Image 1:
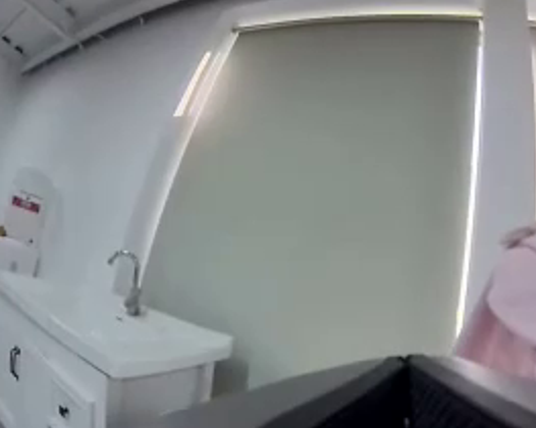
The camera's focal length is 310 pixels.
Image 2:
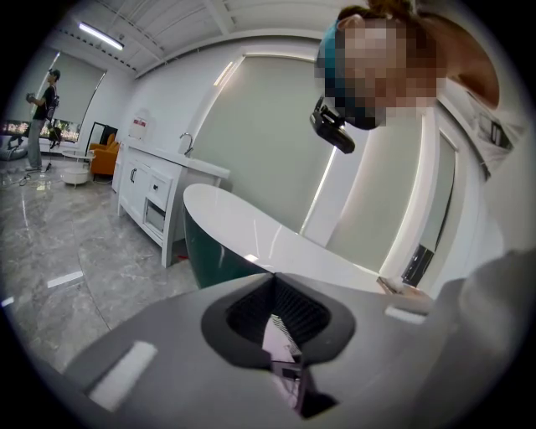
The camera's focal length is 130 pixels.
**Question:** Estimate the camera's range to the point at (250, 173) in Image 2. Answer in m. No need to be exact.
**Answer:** ~1.2 meters

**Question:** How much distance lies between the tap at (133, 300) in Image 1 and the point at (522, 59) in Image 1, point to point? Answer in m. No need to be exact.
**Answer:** ~1.9 meters

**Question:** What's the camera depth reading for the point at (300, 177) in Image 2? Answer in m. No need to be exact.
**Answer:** ~1.1 meters

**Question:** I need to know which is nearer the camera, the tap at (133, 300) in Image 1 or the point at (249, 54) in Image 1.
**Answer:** The tap at (133, 300) in Image 1

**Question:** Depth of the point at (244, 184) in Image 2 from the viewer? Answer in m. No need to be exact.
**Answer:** ~1.2 meters

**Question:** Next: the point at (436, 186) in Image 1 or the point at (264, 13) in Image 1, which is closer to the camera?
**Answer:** The point at (436, 186) in Image 1

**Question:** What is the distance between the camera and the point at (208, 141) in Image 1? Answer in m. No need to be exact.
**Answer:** ~1.7 meters

